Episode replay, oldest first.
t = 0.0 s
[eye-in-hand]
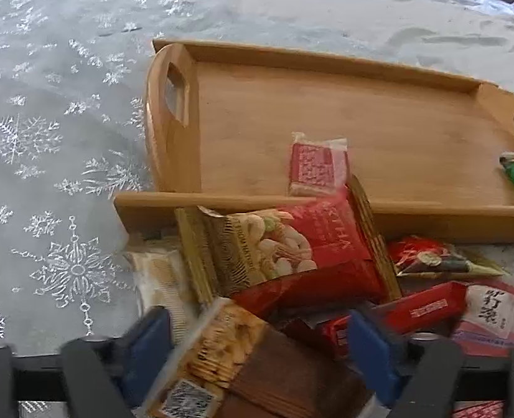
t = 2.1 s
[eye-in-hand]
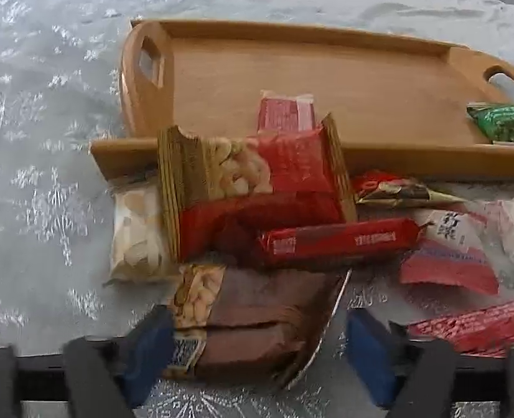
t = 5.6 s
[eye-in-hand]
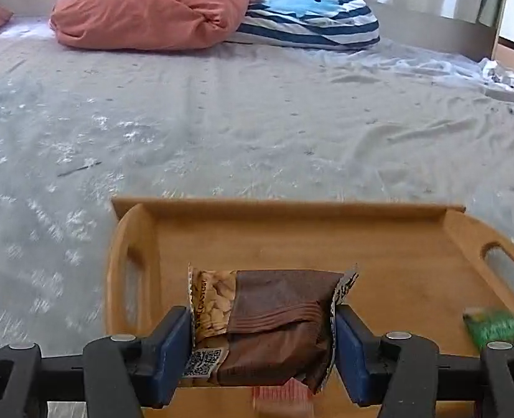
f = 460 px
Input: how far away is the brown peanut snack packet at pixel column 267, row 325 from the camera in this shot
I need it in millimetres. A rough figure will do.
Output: ~145 mm
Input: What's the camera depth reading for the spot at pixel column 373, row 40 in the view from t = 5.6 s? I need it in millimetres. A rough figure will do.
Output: ~1344 mm
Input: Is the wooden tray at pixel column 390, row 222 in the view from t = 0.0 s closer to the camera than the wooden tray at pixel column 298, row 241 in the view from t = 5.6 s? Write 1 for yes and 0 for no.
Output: 1
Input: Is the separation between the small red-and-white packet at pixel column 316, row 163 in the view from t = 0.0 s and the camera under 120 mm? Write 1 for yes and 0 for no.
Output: 0
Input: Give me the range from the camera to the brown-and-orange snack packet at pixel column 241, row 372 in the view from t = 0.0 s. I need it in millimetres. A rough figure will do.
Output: ~141 mm
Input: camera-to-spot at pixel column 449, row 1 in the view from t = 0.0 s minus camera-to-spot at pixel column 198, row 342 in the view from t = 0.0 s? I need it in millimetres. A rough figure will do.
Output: ~958 mm
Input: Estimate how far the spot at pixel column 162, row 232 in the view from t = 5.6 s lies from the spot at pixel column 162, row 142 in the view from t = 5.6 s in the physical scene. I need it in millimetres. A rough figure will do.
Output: ~197 mm
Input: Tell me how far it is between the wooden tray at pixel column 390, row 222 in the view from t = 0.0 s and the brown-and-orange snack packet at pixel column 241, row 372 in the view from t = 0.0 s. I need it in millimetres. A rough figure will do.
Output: ~125 mm
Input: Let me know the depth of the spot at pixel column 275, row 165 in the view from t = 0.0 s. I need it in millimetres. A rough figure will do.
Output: ~285 mm
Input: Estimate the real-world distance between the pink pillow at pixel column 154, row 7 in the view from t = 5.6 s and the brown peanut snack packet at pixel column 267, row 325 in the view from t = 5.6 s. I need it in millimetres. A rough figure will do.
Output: ~1048 mm
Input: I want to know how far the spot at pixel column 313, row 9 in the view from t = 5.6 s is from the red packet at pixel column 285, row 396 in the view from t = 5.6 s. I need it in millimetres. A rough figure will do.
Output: ~1263 mm
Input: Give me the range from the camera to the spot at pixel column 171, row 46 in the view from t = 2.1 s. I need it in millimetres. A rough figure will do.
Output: ~400 mm
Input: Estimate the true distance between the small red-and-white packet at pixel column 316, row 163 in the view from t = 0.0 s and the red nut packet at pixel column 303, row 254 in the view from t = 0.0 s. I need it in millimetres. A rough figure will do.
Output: ~106 mm
